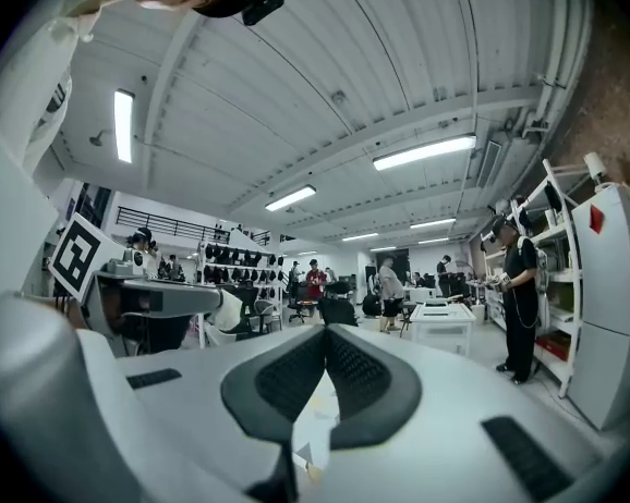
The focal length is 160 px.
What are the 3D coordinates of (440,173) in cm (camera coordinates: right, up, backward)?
(218.8, 136.2, -222.9)

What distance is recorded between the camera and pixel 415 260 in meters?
4.899

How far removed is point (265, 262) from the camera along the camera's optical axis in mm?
4312

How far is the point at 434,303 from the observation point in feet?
4.631

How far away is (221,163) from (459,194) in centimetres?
466.3

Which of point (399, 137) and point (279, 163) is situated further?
point (279, 163)

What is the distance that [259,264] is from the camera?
420.9 cm

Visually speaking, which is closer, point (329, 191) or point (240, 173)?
point (240, 173)

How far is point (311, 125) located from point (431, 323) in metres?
2.449

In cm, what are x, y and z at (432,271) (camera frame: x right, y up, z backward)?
(377.2, -68.2, -455.4)

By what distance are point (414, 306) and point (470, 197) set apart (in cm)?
288.1

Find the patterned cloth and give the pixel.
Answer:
[309, 420]

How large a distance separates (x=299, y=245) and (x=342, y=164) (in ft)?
10.302

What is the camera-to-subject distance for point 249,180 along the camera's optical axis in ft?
9.031

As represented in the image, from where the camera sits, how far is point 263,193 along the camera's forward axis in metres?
2.852

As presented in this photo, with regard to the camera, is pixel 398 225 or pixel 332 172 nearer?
pixel 332 172

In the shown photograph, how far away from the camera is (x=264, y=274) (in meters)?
3.925

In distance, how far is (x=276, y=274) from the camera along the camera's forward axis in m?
4.205
